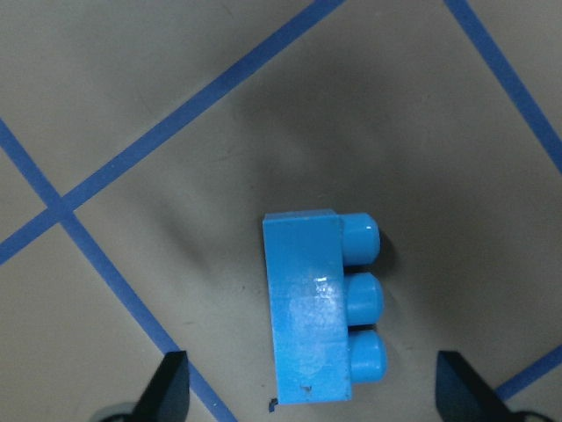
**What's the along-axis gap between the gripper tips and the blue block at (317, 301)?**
41 millimeters

